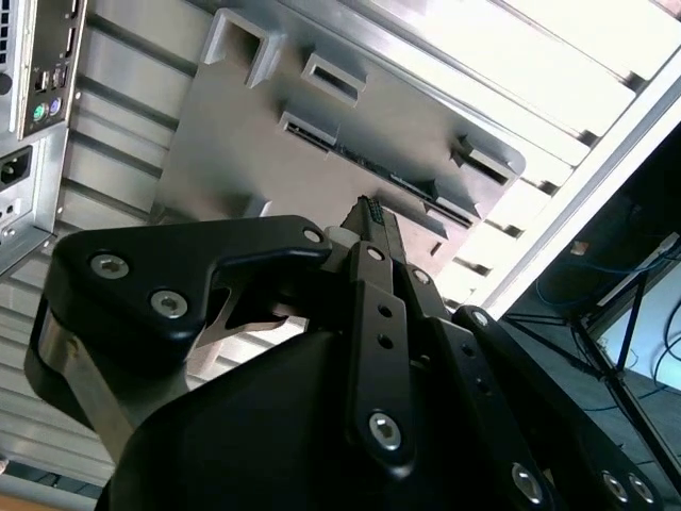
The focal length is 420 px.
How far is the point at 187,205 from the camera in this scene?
12.17 inches

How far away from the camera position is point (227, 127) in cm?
27.7

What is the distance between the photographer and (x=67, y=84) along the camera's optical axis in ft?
0.842

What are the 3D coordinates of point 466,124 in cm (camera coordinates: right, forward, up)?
(8.2, 27.0, 8.2)

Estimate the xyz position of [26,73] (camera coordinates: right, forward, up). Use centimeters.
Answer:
(-16.2, 21.5, 9.2)

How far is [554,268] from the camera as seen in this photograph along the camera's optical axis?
127.6 cm

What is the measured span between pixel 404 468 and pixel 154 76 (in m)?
0.283

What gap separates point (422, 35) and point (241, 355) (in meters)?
0.306

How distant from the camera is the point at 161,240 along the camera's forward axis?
8.9 cm

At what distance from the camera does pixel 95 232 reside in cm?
8.2

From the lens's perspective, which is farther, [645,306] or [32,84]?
[645,306]

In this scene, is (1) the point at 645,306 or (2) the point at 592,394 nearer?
(1) the point at 645,306

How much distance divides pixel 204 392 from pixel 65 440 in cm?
54.4

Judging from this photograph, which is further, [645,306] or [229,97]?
[645,306]

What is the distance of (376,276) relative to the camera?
11.3 cm

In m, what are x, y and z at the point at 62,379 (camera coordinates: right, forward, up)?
(-0.056, 0.085, -0.026)

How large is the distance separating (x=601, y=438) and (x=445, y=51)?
0.748 ft

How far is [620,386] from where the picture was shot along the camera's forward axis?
104.8 centimetres

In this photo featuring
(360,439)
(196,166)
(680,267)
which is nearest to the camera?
(360,439)

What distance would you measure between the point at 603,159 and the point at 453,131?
106 millimetres

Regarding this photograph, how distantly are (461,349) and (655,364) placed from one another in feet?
5.268

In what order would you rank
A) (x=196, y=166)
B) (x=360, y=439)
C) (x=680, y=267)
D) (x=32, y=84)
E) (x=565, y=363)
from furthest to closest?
(x=565, y=363), (x=680, y=267), (x=196, y=166), (x=32, y=84), (x=360, y=439)

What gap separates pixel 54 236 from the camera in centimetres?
32.7
